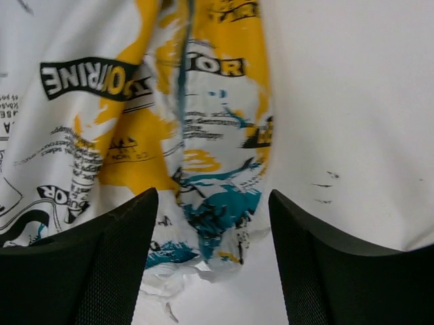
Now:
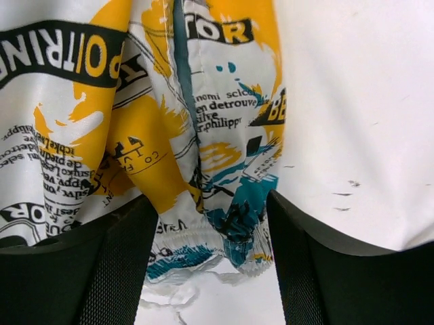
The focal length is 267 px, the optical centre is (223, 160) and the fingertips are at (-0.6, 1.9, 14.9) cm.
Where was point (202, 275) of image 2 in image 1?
[186, 270]
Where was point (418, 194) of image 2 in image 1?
[411, 189]
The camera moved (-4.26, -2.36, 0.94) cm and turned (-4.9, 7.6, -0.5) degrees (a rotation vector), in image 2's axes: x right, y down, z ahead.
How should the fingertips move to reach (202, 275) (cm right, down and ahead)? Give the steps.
In image 1: (186, 270)
Lens distortion: small
With the camera's turn undone = (186, 270) rotated by (4.9, -7.6, 0.5) degrees = (150, 246)
Parallax in x = 150 - 202 = -52 px
Pixels from centre = 150 - 223 = -73 px
Depth = (focal length * move right - pixels from centre * move ahead) / parallax = (267 * (-4.26) - (-73) * 0.94) / (-52) = (-1137.42 - (-68.62)) / (-52) = -1068.8 / (-52) = 20.6 cm
Right of the camera = (x - centre x) * depth / focal length = (202 - 223) * 20.6 / 267 = -1.6 cm
Down from the camera = (y - centre y) * depth / focal length = (275 - 160) * 20.6 / 267 = 8.9 cm
Offset = (right, down, depth) - fingertips = (-1.6, 8.9, 20.6) - (-0.6, 1.9, 14.9) = (-1.0, 7.0, 5.7) cm
Is that point where the fingertips would close? no
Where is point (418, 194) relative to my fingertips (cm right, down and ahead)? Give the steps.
In image 1: (411, 189)
Lens distortion: small
With the camera's turn undone = (411, 189) rotated by (4.9, -7.6, 0.5) degrees = (361, 166)
Parallax in x = 361 - 418 = -57 px
Pixels from centre = 361 - 223 = 138 px
Depth = (focal length * move right - pixels from centre * move ahead) / parallax = (267 * (-4.26) - 138 * 0.94) / (-57) = (-1137.42 - 129.72) / (-57) = -1267.14 / (-57) = 22.2 cm
Right of the camera ≈ 16.5 cm
Down from the camera ≈ 2.9 cm
Offset = (right, down, depth) - fingertips = (16.5, 2.9, 22.2) - (-0.6, 1.9, 14.9) = (17.1, 1.0, 7.3) cm
Is that point where the fingertips would close? no
